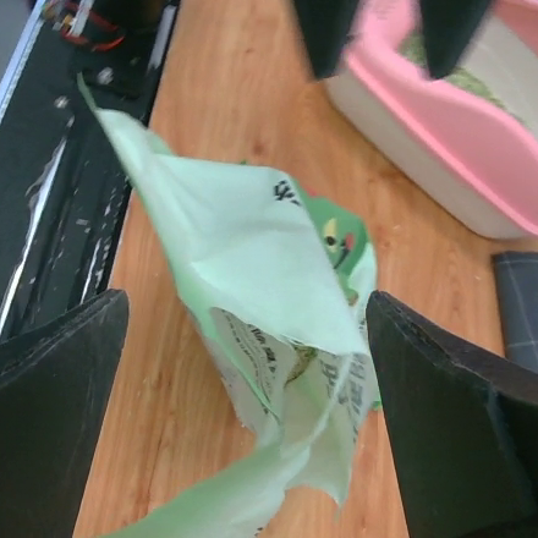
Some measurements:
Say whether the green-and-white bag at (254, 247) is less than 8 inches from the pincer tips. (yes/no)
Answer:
Yes
